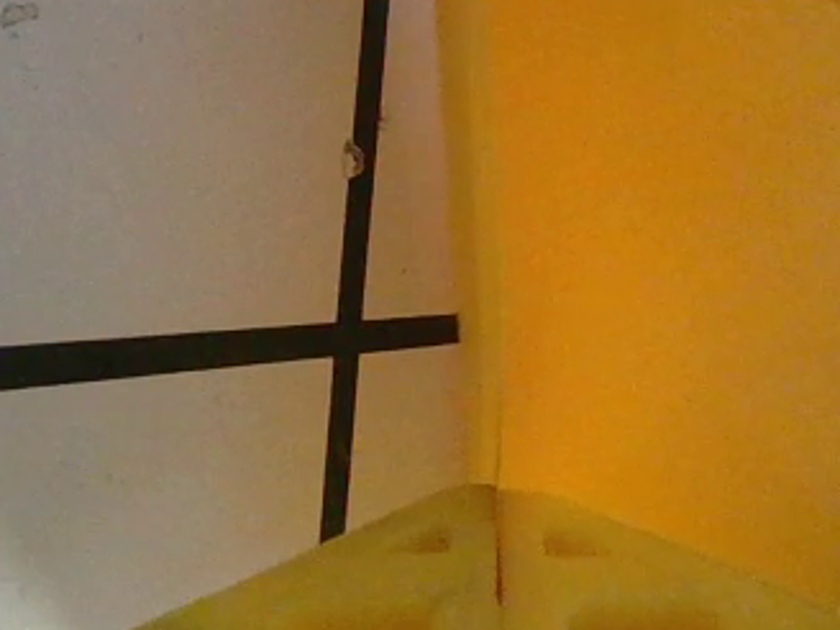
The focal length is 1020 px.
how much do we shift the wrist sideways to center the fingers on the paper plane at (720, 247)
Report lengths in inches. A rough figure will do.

My estimate is 1 inch right.

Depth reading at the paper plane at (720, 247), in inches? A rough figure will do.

It's about 5 inches away.

